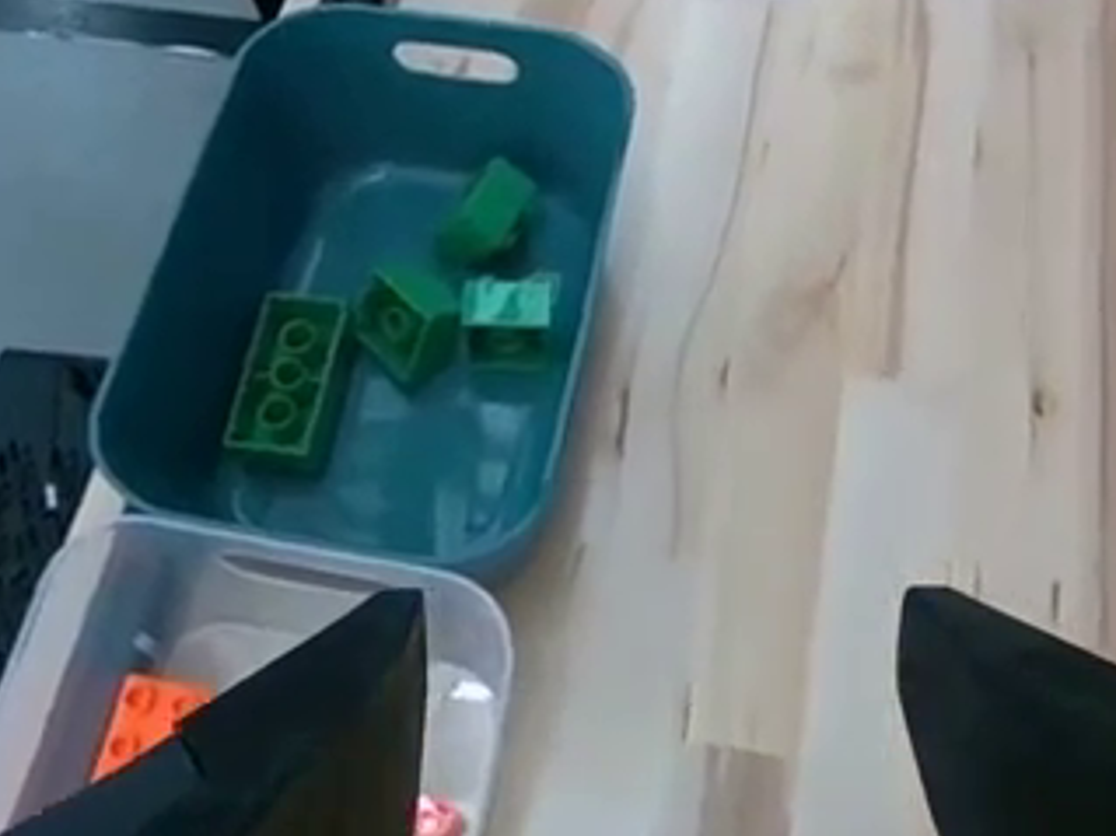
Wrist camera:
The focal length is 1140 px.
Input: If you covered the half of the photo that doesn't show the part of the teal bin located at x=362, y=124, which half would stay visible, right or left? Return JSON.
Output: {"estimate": "left"}
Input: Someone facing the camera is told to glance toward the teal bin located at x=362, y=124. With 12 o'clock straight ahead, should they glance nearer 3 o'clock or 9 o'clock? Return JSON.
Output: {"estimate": "3 o'clock"}
